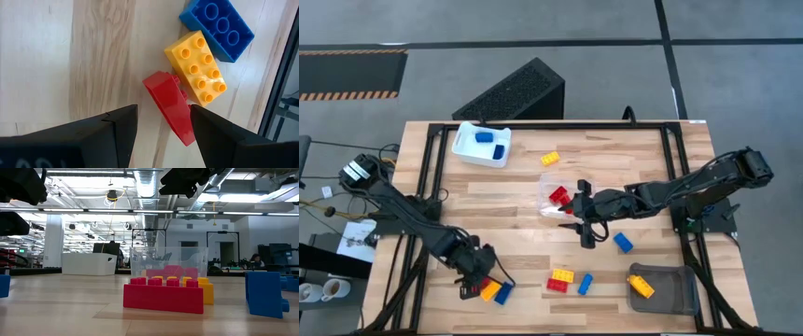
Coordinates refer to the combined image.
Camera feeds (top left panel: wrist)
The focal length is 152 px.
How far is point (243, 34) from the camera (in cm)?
13.4
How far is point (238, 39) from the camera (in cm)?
13.0
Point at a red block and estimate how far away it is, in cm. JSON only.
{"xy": [169, 105], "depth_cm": 12.1}
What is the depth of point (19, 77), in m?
0.11
